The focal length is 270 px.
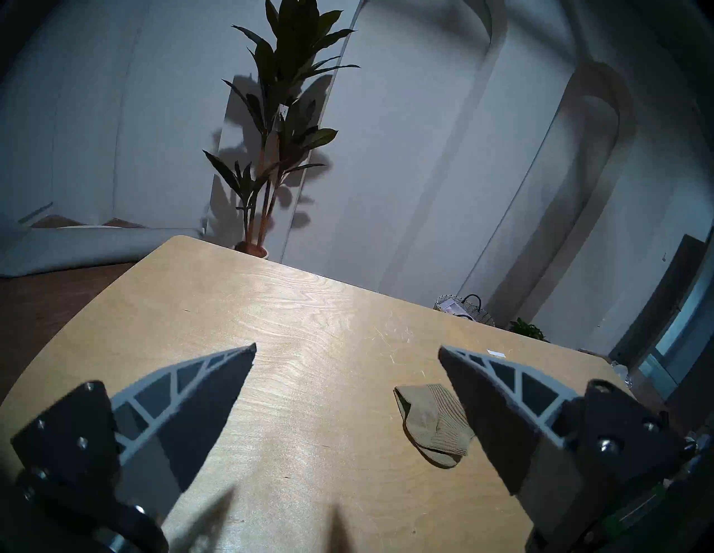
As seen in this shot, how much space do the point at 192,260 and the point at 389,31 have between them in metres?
1.71

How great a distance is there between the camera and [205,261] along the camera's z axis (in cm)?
45.4

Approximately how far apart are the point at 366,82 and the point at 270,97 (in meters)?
0.66

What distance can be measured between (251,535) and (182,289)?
32.2 cm

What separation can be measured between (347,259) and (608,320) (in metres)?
2.97

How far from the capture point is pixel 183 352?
0.960 feet

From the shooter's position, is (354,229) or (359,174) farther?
(354,229)

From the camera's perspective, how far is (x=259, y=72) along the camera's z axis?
1.11 metres

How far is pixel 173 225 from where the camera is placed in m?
1.82

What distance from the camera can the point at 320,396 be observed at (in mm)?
311

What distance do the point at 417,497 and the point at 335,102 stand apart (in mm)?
1805

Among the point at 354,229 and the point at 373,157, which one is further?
the point at 354,229

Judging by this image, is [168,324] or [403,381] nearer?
[168,324]

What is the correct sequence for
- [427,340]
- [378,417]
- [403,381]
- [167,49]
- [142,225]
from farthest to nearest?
[142,225] → [167,49] → [427,340] → [403,381] → [378,417]

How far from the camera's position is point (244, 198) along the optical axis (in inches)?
54.59

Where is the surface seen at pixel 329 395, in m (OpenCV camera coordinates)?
(-0.026, 0.144, 0.316)

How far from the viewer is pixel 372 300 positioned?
1.763 ft

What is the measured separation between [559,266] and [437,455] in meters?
2.42

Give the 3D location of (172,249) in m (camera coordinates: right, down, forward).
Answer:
(-0.314, -0.045, 0.449)

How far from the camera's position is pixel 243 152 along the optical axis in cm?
145.4

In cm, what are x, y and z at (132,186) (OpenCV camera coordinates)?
(-150.7, -61.0, 165.9)

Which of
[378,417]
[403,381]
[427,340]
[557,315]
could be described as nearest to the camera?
[378,417]

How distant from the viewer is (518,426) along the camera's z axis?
0.06 metres
